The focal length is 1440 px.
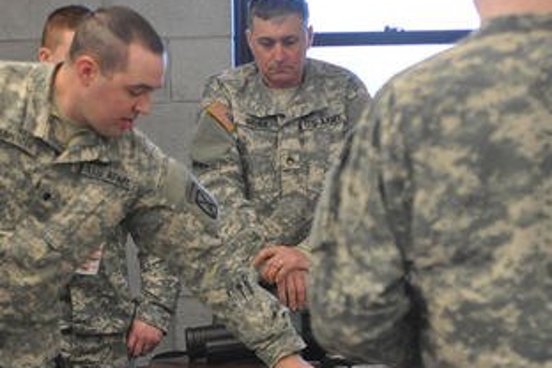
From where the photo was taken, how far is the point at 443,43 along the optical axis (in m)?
5.69

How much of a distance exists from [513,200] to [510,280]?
0.10 meters

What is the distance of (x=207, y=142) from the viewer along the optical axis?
178 inches

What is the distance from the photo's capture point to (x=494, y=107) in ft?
6.07

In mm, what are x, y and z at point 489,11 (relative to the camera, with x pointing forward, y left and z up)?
(1963, -287, 232)

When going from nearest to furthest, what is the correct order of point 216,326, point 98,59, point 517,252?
point 517,252
point 98,59
point 216,326

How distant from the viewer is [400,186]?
74.9 inches

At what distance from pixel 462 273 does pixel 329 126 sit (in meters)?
2.75

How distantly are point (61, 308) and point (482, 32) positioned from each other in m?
1.80

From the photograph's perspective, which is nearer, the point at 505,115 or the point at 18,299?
the point at 505,115

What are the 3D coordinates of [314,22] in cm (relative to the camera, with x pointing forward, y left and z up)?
(564, -15, 63)

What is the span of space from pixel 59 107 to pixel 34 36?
7.08 feet

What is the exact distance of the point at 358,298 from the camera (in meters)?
1.90

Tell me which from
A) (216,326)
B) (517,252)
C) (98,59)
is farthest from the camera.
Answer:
(216,326)

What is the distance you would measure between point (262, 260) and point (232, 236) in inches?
13.3

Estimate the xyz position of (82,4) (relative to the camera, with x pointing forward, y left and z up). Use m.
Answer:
(5.32, 0.72, 0.66)

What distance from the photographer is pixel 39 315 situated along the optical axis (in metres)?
3.31

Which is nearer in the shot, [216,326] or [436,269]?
[436,269]

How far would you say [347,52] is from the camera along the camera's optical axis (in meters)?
5.65

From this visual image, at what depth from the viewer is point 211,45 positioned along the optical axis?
5.35 metres

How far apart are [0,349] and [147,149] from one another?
0.57 meters

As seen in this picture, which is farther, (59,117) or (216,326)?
(216,326)

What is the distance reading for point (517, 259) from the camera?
1.83 metres
